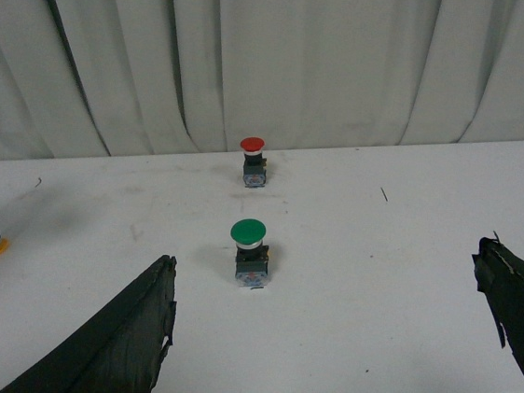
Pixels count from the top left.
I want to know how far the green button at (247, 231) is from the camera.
approximately 39.6 cm
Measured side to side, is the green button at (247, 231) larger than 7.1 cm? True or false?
false
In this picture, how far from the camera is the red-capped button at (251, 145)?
approximately 58.1 cm
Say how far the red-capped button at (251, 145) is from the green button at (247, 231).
approximately 21.3 cm
